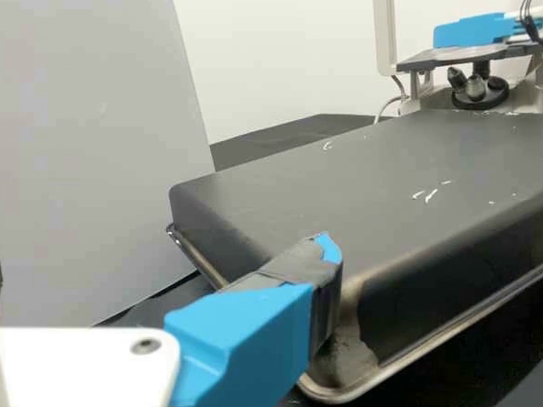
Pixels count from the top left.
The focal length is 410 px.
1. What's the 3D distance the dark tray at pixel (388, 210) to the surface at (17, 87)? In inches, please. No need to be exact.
13 inches.
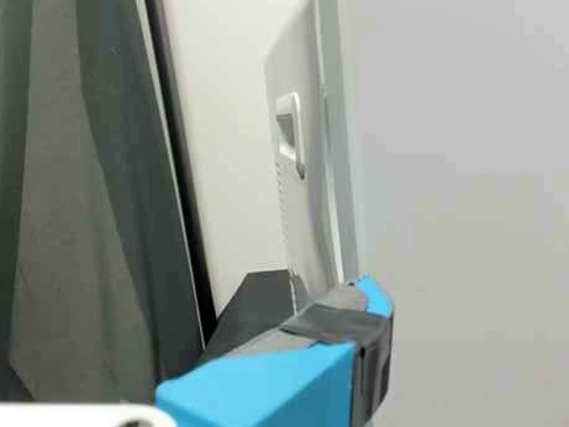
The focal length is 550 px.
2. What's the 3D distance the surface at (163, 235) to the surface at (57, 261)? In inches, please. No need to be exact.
6 inches.
